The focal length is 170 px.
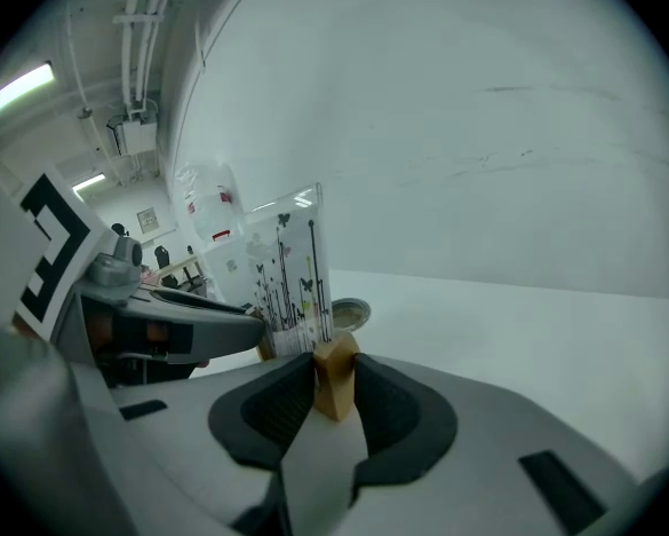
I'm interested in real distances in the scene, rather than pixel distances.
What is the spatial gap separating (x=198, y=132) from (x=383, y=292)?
5.356ft

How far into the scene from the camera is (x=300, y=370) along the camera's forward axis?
0.086 m

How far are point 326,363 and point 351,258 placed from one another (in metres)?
0.477

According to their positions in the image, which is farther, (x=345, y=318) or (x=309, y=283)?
(x=345, y=318)

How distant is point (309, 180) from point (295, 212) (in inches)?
19.61

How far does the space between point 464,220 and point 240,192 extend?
97.9cm

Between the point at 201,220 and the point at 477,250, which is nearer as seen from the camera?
the point at 477,250

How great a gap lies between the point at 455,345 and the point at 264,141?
805mm

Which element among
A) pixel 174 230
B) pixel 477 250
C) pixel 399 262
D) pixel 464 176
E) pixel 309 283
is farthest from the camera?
pixel 174 230

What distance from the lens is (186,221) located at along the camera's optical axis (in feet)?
7.682

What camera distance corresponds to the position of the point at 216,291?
0.880 metres

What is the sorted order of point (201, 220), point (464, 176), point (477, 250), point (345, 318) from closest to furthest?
point (345, 318), point (464, 176), point (477, 250), point (201, 220)

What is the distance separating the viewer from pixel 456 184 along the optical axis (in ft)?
0.973

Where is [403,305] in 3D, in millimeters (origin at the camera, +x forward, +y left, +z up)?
(214, -89, -48)

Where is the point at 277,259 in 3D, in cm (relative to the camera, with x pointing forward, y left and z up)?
(11.0, 3.7, 0.6)

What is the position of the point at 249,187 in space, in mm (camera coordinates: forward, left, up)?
(748, 411, 393)

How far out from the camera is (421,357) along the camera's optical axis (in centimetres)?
14.0

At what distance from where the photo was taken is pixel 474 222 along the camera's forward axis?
12.02 inches

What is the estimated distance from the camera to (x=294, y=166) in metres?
0.534

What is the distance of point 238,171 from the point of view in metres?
0.753

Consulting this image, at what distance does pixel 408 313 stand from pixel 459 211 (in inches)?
10.89

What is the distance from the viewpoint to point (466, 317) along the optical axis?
0.162m

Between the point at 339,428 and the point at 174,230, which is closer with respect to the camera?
the point at 339,428
